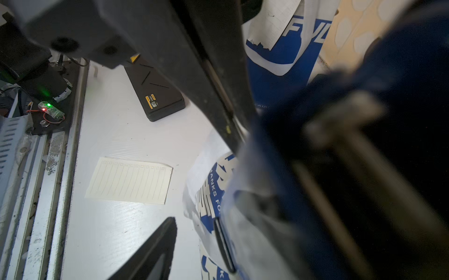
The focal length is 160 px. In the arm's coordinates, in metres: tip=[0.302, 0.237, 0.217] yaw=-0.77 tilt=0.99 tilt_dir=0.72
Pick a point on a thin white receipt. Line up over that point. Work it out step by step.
Thin white receipt: pixel (124, 180)
Spot straight below the gripper: (213, 231)
Offset right in the picture: about -0.176 m
Offset up in the picture: about 0.079 m
Picture right, in the arm's axes = (cos(yaw), sin(yaw)) = (cos(-0.77), sin(-0.77)) = (0.718, -0.696)
Picture up, in the arm's axes = (-sin(yaw), cos(yaw)) = (0.696, 0.718)
Move = offset right * picture right + offset up * picture up = -0.176 * (0.718, -0.696) + 0.079 * (0.696, 0.718) = (-0.071, 0.179) m
Goal = tip + move = (0.302, 0.237) + (-0.071, 0.179) = (0.231, 0.416) m
Length of the move = sqrt((-0.071)^2 + 0.179^2) = 0.193 m
Lined up to begin with (within 0.02 m)? 0.193 >= 0.02, so no
